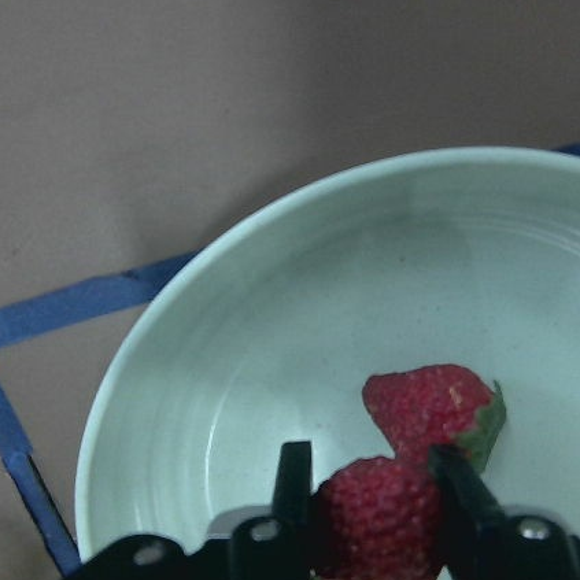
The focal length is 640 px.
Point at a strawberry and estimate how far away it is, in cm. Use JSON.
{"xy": [442, 403], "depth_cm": 15.7}
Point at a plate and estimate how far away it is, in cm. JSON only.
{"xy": [547, 270], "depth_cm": 16.6}
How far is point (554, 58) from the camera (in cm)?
15.7
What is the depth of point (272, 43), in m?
0.151
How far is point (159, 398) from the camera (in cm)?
16.5
